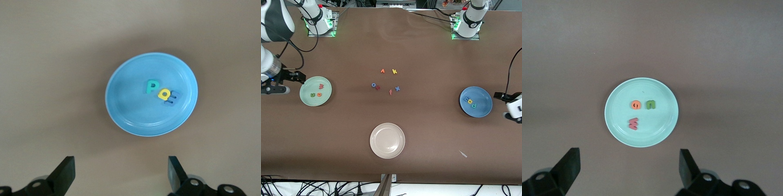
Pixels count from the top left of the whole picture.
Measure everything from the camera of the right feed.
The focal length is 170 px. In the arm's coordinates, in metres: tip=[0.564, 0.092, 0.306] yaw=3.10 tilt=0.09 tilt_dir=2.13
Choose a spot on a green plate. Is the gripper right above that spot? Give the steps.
Green plate: pixel (650, 132)
Where the gripper would land: (631, 91)
Gap right in the image ≈ 0.052 m
Gap up in the image ≈ -0.123 m
Image right, in the arm's axes = (cos(yaw), sin(yaw)) = (cos(3.10), sin(3.10)) = (-0.999, 0.042)
Image up, in the arm's axes = (-sin(yaw), cos(yaw)) = (-0.042, -0.999)
Move = gap right × image right + gap up × image up = 0.052 × (-0.999, 0.042) + (-0.123) × (-0.042, -0.999) = (-0.047, 0.125) m
Target = tip + move = (0.564, 0.092) + (-0.047, 0.125) = (0.517, 0.217) m
Length of the move = √((-0.047)² + 0.125²) = 0.134 m
Lined up (within 0.02 m)? 0.134 ≥ 0.02, so no
